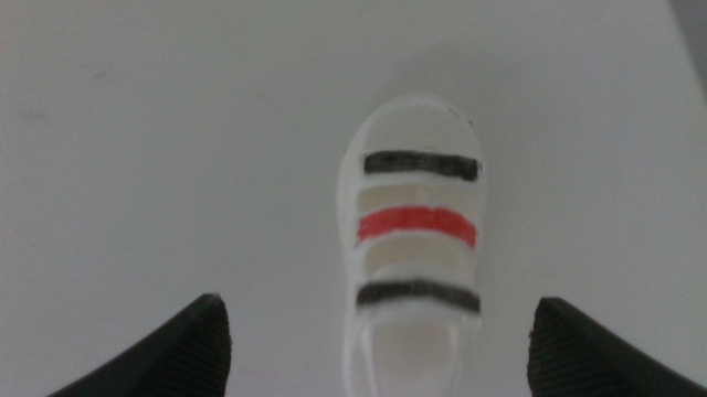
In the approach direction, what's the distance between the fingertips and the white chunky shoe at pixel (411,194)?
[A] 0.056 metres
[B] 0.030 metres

A

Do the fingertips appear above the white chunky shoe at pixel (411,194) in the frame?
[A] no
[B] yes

A

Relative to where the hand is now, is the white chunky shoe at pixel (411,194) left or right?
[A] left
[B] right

B

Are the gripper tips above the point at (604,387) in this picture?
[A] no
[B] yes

B

